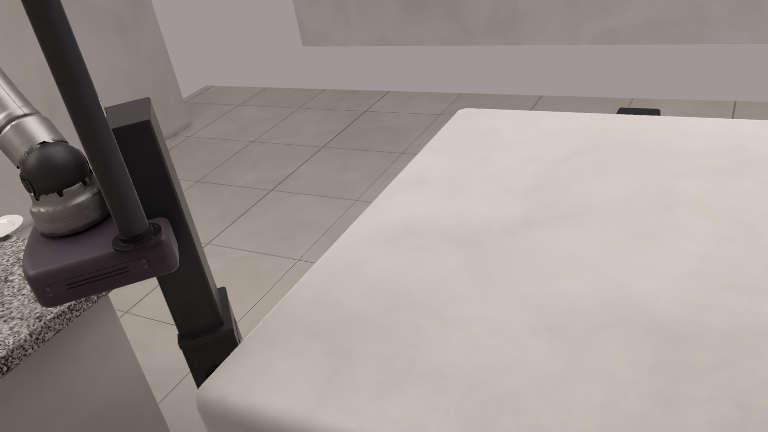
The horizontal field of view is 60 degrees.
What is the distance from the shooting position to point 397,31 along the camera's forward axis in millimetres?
6135

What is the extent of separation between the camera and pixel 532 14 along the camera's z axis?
5.485 metres

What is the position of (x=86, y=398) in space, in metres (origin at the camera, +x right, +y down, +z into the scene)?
(-0.816, 0.500, 1.833)

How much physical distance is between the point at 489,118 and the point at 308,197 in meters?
1.991

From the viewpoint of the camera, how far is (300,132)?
187.45 inches

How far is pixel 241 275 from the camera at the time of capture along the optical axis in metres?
3.283

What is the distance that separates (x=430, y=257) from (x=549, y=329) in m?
0.341

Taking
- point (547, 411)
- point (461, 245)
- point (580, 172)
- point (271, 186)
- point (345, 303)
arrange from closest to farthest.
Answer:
point (547, 411) < point (345, 303) < point (461, 245) < point (580, 172) < point (271, 186)

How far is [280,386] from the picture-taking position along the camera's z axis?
1186 mm

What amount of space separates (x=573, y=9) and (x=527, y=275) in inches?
177.39

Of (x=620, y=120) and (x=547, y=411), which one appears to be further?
(x=620, y=120)

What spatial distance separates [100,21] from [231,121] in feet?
3.822

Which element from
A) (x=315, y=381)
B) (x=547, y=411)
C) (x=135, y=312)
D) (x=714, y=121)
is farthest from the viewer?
(x=135, y=312)

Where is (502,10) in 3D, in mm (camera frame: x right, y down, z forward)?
(990, -1716, 5582)

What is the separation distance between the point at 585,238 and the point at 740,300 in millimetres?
330

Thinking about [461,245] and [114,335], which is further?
[114,335]

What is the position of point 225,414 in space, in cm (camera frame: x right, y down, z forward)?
(-28.0, 35.1, 118.3)

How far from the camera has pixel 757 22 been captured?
4776mm

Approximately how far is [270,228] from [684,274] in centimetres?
264.7

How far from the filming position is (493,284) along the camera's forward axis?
1.342 m

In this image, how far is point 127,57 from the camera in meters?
4.648

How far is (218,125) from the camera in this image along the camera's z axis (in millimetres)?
5146

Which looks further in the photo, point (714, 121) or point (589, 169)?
point (714, 121)
